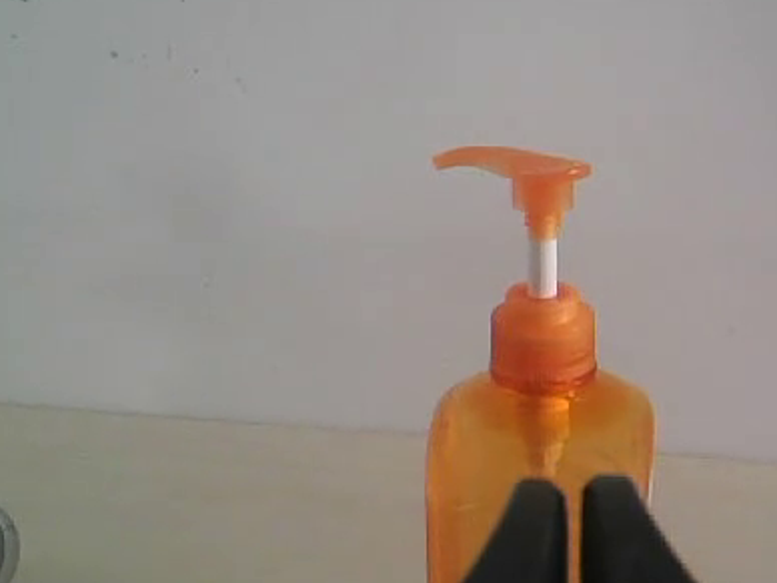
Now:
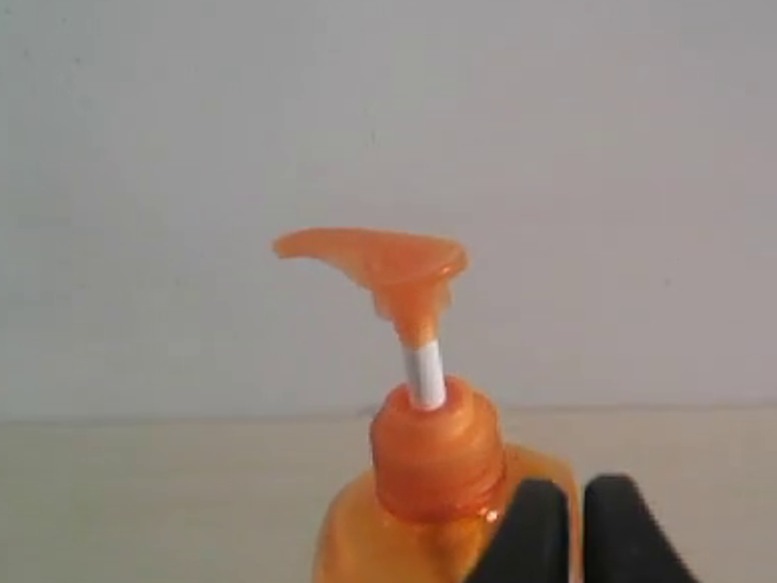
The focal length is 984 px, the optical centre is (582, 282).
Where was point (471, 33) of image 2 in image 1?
[576, 87]
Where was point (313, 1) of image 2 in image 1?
[443, 50]
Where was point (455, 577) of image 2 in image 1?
[550, 444]
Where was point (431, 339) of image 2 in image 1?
[552, 237]
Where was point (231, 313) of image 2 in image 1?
[330, 329]
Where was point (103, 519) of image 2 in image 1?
[191, 503]
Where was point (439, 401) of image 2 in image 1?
[551, 293]
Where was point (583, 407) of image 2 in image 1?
hidden
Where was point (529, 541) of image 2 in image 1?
on the gripper
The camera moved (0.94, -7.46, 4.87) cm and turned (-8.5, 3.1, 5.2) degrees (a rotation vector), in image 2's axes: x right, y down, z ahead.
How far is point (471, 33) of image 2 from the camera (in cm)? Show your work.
Same point in image 1: (576, 87)
Lens distortion: small
Corrected for the turn = (576, 87) rotated by (8.5, -3.1, -5.2) degrees = (496, -67)
Disparity in y = -67 - 33 = -100 px
Pixels from centre = -67 - 282 = -349 px
Depth = (focal length * move down - pixels from centre * move ahead) / disparity = (984 * (-7.46) - (-349) * 4.87) / (-100) = (-7340.64 - (-1699.63)) / (-100) = -5641.01 / (-100) = 56.4 cm
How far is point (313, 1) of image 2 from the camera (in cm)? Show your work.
Same point in image 1: (443, 50)
Lens distortion: small
Corrected for the turn = (443, 50) rotated by (8.5, -3.1, -5.2) degrees = (352, -97)
Disparity in y = -97 - 1 = -98 px
Pixels from centre = -97 - 282 = -379 px
Depth = (focal length * move down - pixels from centre * move ahead) / disparity = (984 * (-7.46) - (-379) * 4.87) / (-98) = (-7340.64 - (-1845.73)) / (-98) = -5494.91 / (-98) = 56.1 cm
